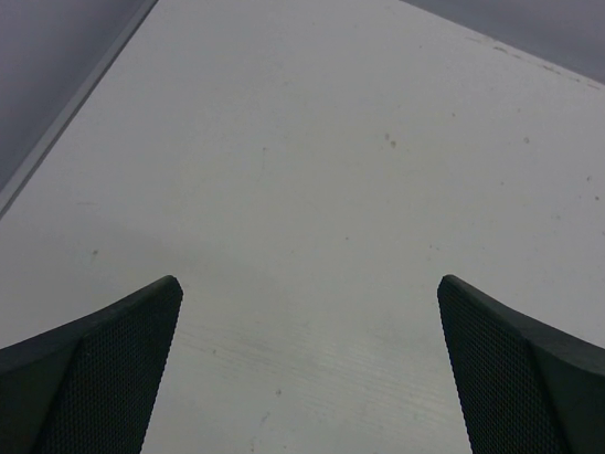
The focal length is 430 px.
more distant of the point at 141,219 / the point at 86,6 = The point at 86,6
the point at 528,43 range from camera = 60.3cm
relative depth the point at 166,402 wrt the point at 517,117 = -19.9cm
